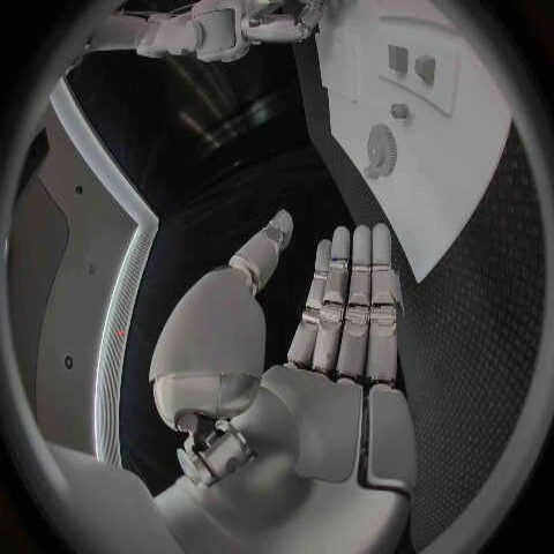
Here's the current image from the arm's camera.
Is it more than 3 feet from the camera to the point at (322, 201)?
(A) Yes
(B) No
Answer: A
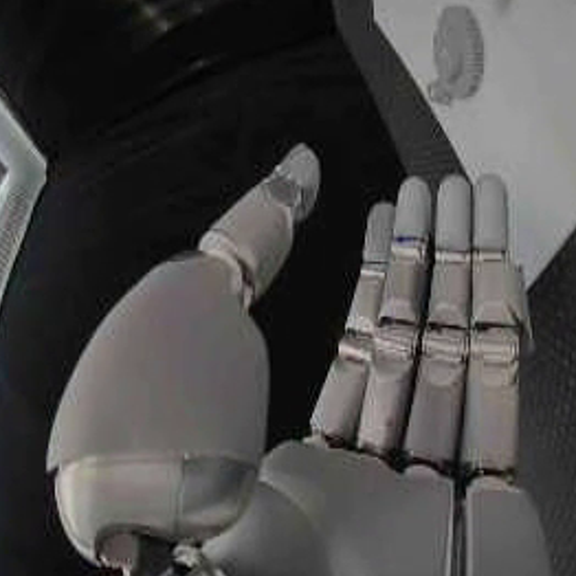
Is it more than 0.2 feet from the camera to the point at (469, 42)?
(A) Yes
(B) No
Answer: A
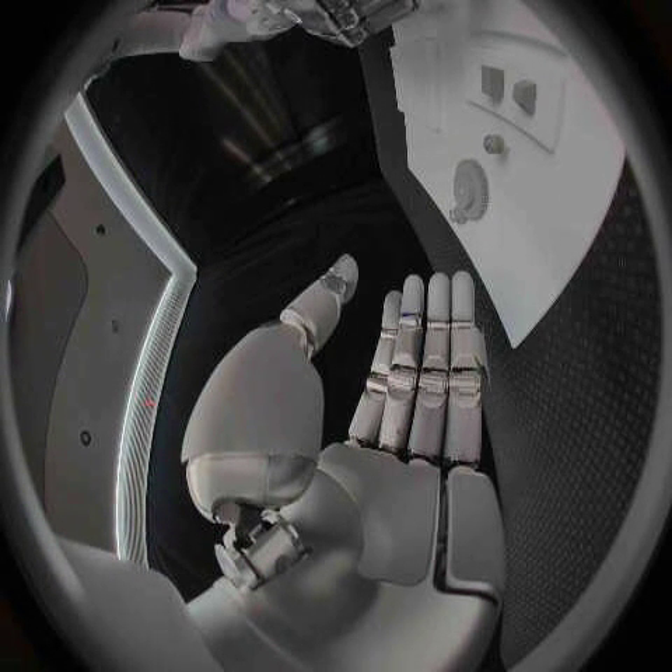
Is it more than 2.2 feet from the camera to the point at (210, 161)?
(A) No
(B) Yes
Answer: B
